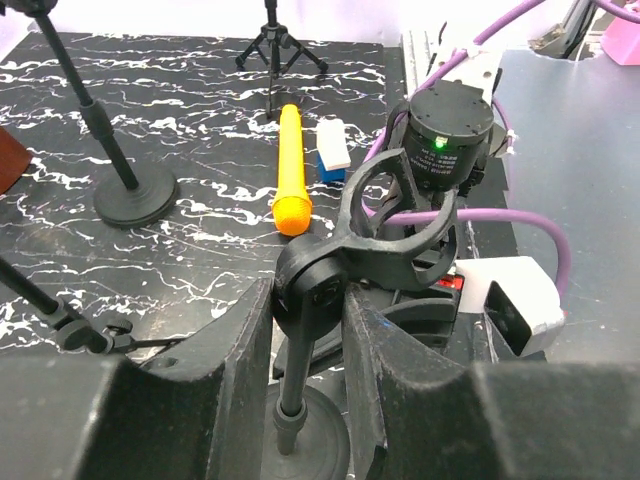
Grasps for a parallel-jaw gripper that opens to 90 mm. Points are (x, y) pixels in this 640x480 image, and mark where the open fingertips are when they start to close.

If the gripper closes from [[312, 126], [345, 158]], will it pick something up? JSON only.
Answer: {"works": false, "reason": "slips"}

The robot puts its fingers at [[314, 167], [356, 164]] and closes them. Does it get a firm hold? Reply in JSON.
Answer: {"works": true}

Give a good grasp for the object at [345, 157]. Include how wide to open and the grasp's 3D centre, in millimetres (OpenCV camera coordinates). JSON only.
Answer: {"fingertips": [[309, 148], [347, 137]], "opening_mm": 54, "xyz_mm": [21, -132, 516]}

